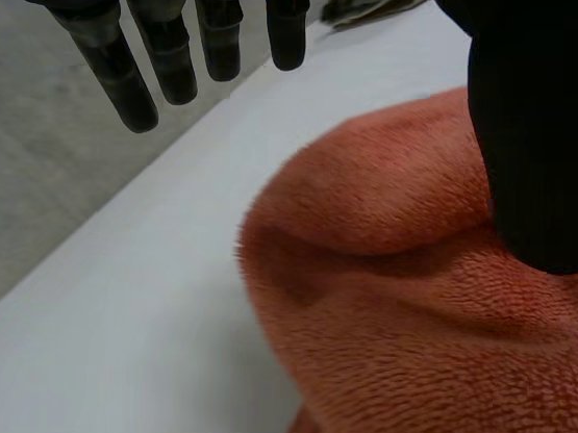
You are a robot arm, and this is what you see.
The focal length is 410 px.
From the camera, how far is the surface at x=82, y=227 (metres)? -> 0.558
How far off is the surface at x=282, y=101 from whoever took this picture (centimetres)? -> 52.1
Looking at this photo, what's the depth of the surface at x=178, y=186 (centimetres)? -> 46.7
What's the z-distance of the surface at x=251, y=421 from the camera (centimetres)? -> 17.1
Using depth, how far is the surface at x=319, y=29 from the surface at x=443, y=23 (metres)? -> 0.383
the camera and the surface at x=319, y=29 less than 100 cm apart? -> yes
